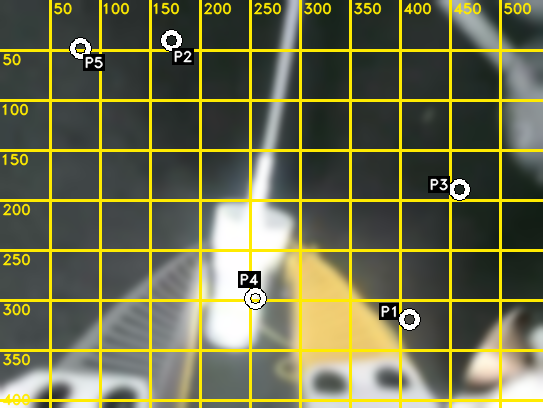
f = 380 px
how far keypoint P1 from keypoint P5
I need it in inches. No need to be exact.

Roughly 7 inches.

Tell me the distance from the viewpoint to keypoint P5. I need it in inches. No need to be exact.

Close to 5 inches.

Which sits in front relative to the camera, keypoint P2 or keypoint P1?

Keypoint P2 is in front.

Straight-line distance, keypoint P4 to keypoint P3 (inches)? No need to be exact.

Around 3 inches, point to point.

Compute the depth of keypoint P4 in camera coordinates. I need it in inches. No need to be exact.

About 5 inches.

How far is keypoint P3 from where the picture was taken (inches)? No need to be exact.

Somewhere near 6 inches.

